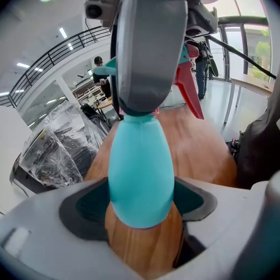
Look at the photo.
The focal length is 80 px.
Looking at this photo, would you say the spot at 164,130 is nearer to the camera than the spot at 199,194? Reply YES or NO.
NO

Is the turquoise plastic spray bottle at 141,175 at less than 5 in from the camera? Reply YES or NO.
YES

whats closer to the camera the spot at 207,94 or the spot at 185,204
the spot at 185,204

Is the spot at 82,135 farther from the camera than the spot at 198,69? Reply YES or NO.
NO

What's the straight distance from the turquoise plastic spray bottle at 141,175 over to the spot at 164,130?
about 14 in

So how far away from us is the spot at 148,212 in this picture?
about 2 in

dist the spot at 82,135 to the spot at 185,204?
about 24 in

